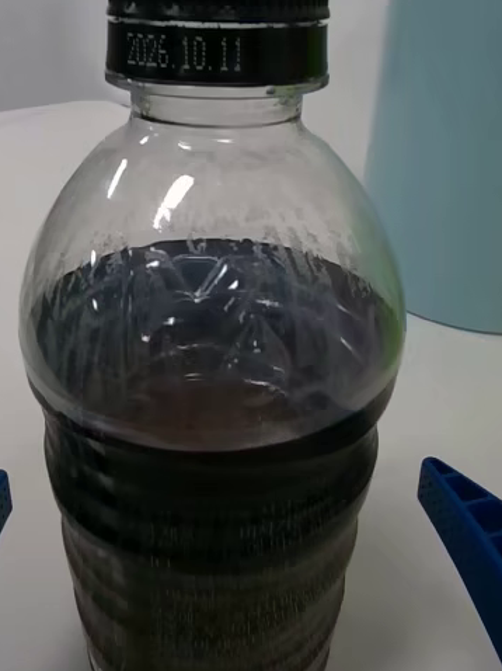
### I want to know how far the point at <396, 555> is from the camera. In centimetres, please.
20.1

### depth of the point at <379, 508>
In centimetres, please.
21.7

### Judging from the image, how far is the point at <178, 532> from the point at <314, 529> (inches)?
0.9

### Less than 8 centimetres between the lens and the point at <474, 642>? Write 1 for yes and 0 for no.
0

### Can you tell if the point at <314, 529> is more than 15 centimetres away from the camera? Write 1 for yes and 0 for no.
0

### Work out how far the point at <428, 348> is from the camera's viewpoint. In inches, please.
12.1

